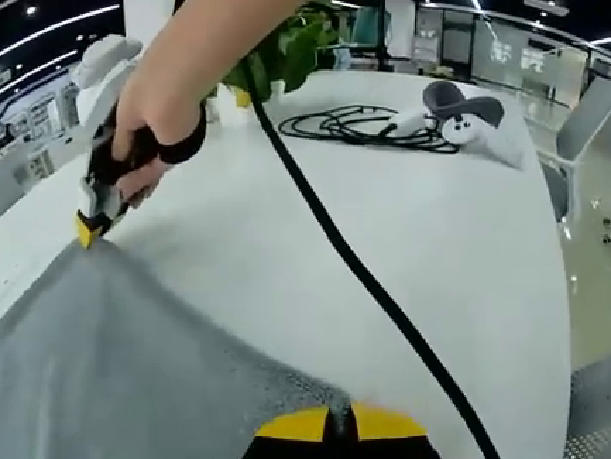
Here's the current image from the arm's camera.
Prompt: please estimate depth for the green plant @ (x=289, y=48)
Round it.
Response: 0.44m.

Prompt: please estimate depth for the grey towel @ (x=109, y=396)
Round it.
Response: 0.13m.

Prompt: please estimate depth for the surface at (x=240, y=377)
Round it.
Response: 0.14m.

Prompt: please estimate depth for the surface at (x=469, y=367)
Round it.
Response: 0.14m.

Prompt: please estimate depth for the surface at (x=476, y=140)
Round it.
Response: 0.38m.

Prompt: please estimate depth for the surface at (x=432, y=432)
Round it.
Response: 0.11m.

